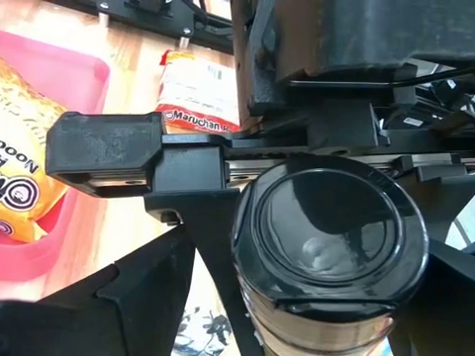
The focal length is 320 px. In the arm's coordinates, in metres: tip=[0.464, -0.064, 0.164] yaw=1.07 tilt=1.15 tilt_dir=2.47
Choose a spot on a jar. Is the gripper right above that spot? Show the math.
Jar: pixel (329, 246)
Spot straight below the gripper: (290, 237)
Gap right in the picture ≈ -0.004 m
Gap up in the picture ≈ -0.022 m
Picture right, in the arm's axes = (cos(yaw), sin(yaw)) = (cos(1.07), sin(1.07)) = (0.480, 0.877)
Picture up, in the arm's axes = (-sin(yaw), cos(yaw)) = (-0.877, 0.480)
Move = gap right × picture right + gap up × picture up = -0.004 × (0.480, 0.877) + (-0.022) × (-0.877, 0.480) = (0.017, -0.014) m
Goal = tip + move = (0.464, -0.064) + (0.017, -0.014) = (0.481, -0.078) m
Length of the move = √(0.017² + (-0.014)²) = 0.022 m
Lined up (within 0.02 m)? 0.022 ≥ 0.02, so no
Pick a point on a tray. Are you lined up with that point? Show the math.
Tray: pixel (91, 73)
Spot straight below the gripper: (290, 237)
Gap right in the picture ≈ -0.134 m
Gap up in the picture ≈ 0.201 m
Picture right, in the arm's axes = (cos(yaw), sin(yaw)) = (cos(1.07), sin(1.07)) = (0.480, 0.877)
Picture up, in the arm's axes = (-sin(yaw), cos(yaw)) = (-0.877, 0.480)
Move = gap right × picture right + gap up × picture up = -0.134 × (0.480, 0.877) + 0.201 × (-0.877, 0.480) = (-0.241, -0.021) m
Goal = tip + move = (0.464, -0.064) + (-0.241, -0.021) = (0.223, -0.085) m
Length of the move = √((-0.241)² + (-0.021)²) = 0.242 m
Lined up (within 0.02 m)? 0.242 ≥ 0.02, so no
